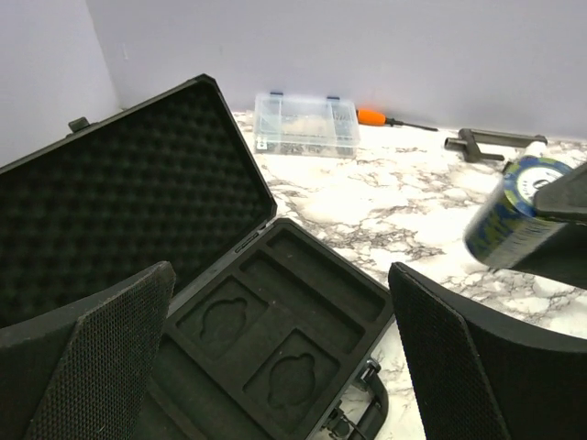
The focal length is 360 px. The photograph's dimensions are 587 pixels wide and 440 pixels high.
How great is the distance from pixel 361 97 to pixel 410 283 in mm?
691

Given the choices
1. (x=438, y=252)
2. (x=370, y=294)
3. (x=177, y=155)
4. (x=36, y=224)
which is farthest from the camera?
(x=438, y=252)

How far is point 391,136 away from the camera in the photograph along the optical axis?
75.2 cm

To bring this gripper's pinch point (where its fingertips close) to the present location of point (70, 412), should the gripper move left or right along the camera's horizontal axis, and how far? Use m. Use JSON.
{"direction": "left", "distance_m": 0.046}

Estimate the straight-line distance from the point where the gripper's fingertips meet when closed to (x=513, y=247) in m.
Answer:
0.140

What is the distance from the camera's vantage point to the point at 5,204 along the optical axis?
0.324 meters

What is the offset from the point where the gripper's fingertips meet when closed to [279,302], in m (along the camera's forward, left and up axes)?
(0.286, 0.014, -0.075)

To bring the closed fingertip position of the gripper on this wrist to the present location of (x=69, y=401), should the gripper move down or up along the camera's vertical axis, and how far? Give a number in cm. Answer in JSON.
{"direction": "down", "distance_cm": 2.2}

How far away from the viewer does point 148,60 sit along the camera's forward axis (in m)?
0.666

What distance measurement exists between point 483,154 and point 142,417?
72.4 centimetres

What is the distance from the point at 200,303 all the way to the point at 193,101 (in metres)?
0.247

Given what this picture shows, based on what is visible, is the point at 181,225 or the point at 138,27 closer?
the point at 181,225

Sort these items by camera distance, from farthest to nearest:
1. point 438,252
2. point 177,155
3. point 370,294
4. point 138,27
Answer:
point 138,27
point 438,252
point 370,294
point 177,155

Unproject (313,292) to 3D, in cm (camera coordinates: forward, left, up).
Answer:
(45.6, -2.1, -8.7)

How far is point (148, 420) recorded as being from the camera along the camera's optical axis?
1.174ft

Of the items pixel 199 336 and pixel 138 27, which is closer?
pixel 199 336

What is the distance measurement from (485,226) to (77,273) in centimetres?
38.0

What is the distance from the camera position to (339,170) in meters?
0.671

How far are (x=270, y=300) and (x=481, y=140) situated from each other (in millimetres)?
607

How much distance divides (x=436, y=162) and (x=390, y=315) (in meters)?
0.397

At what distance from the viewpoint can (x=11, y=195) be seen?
12.87 inches

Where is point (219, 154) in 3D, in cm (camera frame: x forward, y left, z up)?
(47.2, 10.1, 9.2)

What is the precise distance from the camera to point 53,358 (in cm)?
7.7

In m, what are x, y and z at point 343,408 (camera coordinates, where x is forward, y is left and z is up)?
(0.411, -0.054, -0.212)

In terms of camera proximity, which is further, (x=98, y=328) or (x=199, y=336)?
(x=199, y=336)

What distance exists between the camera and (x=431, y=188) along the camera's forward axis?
66.7 centimetres

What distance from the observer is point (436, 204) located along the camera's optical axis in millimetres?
642
